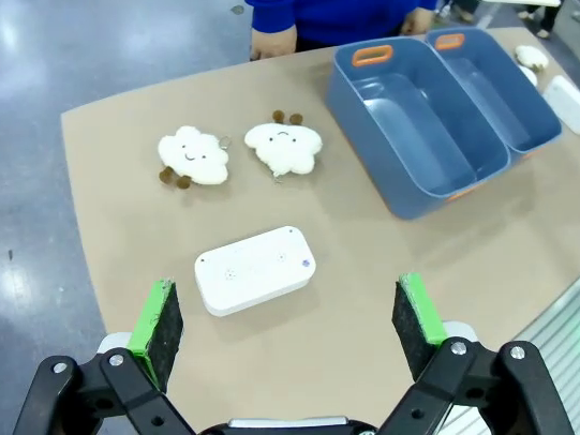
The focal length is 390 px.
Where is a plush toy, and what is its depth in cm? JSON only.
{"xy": [286, 146], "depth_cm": 53.2}
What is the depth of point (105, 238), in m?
0.471
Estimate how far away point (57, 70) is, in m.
1.620
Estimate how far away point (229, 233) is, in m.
0.504
